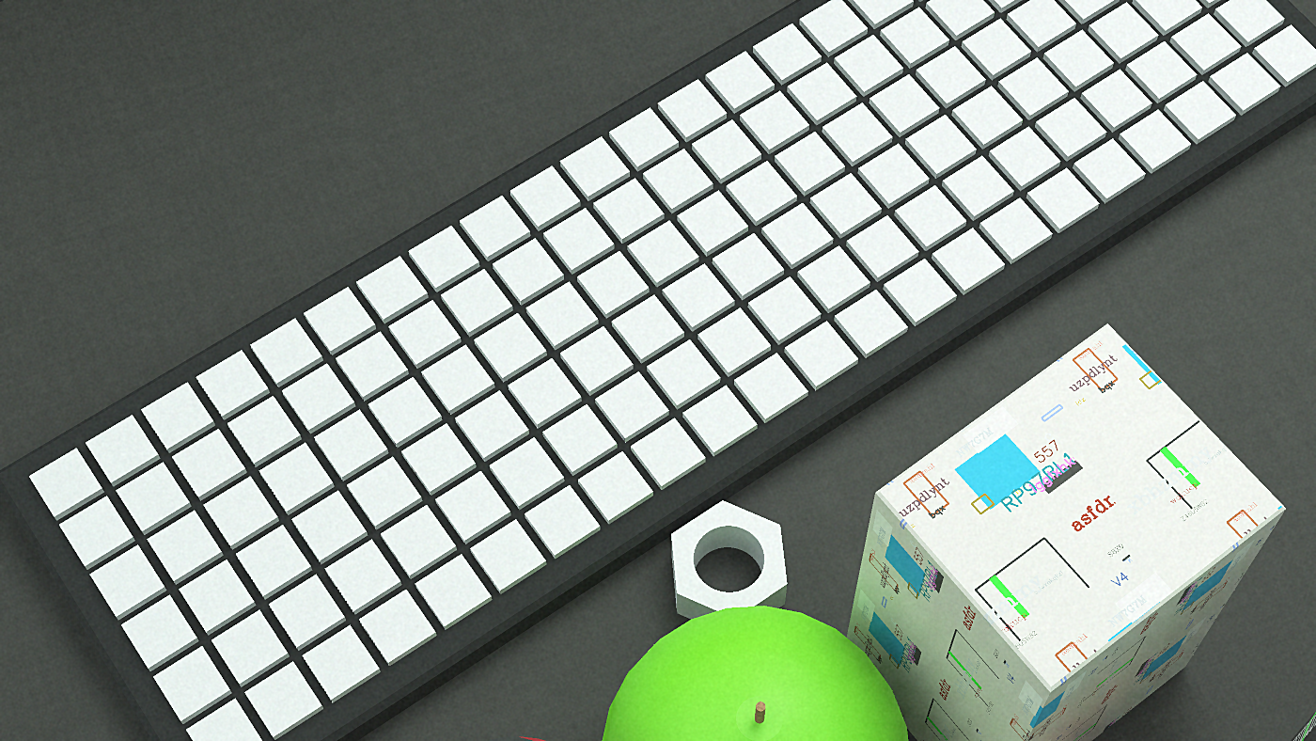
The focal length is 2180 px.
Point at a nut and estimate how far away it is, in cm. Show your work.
Position in the image: (732, 534)
Edge pixels: (672, 564), (782, 551)
Size in the image = √((782 − 672)² + (564 − 551)²) = 111 px
Real size ≈ 3.2 cm
Depth = focal length × real size / size in the image = 2180 × 3.2 / 111 = 62.8 cm
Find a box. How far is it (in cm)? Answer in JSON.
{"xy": [1056, 555], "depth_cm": 52.4}
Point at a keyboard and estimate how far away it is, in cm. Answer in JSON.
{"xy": [621, 340], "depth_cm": 67.1}
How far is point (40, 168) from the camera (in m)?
0.72
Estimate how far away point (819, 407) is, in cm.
66.0
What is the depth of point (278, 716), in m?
0.62
